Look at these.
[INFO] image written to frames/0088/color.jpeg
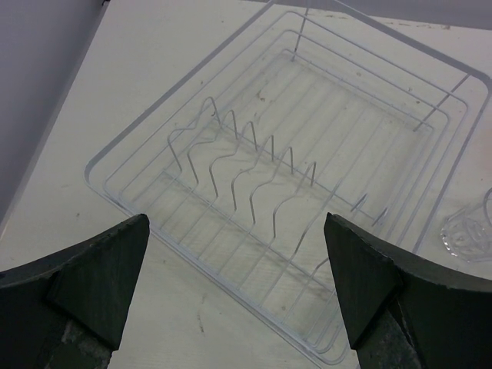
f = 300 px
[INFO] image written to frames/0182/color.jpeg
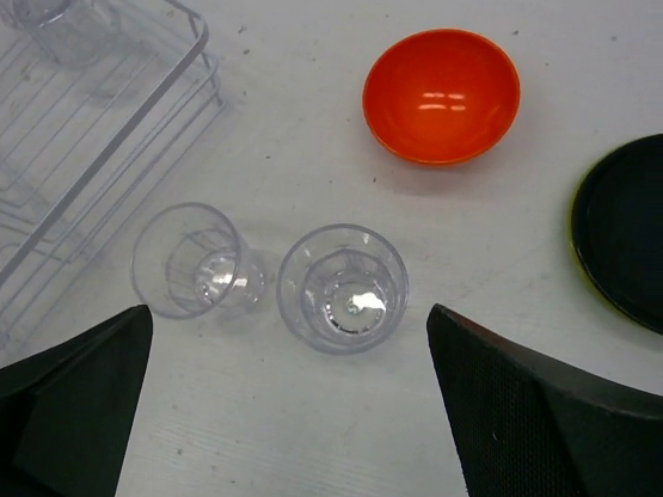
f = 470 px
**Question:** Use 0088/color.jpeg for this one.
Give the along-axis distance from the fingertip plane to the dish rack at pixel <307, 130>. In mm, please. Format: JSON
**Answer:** {"result_mm": 290}

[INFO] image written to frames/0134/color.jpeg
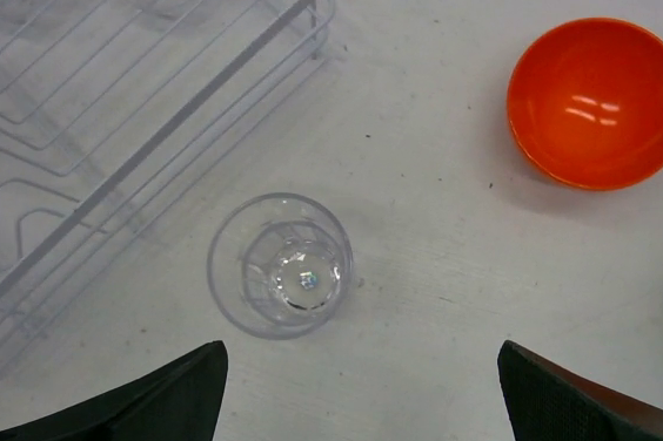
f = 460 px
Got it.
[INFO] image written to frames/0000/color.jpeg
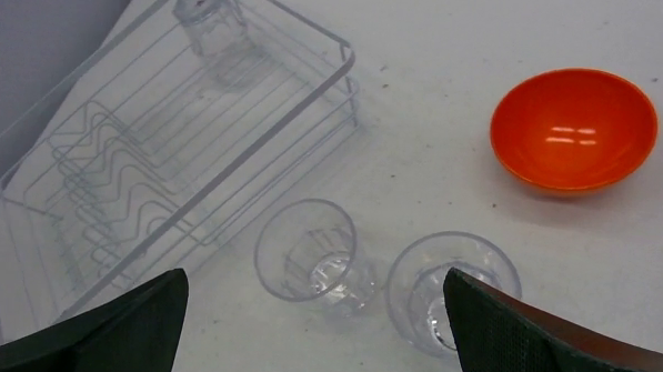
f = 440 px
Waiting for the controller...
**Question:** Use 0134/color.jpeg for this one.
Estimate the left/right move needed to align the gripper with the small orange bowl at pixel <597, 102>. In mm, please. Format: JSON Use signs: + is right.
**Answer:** {"right_mm": 161}

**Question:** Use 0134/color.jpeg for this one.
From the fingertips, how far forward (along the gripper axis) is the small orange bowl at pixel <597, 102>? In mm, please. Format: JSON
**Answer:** {"result_mm": 216}

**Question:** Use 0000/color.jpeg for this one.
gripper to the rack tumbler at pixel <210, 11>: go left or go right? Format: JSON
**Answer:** {"result": "left"}

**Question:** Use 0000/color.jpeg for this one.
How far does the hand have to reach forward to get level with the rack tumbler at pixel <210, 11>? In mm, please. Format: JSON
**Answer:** {"result_mm": 409}

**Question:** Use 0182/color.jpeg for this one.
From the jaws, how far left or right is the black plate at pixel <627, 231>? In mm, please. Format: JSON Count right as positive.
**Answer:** {"right_mm": 236}

